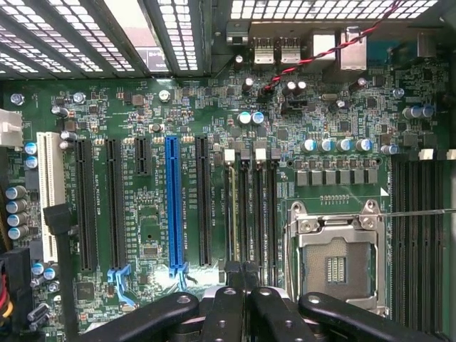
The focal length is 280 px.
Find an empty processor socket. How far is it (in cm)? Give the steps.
Location: (338, 260)
Edge pixels: (294, 256), (385, 257)
Span in the image = sqrt((385 - 294)^2 + (257 - 256)^2) = 91 px
True span: about 7.0 cm
Depth = focal length * true span / span in the image = 280 * 7.0 / 91 = 21.5 cm
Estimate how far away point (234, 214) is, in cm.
20.0
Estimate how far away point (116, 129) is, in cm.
19.6
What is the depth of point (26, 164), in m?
0.185
